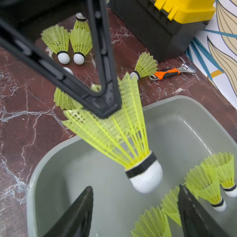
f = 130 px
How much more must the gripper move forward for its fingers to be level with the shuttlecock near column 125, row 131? 17 mm
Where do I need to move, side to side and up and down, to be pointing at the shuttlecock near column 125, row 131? 8 mm left; 37 mm up
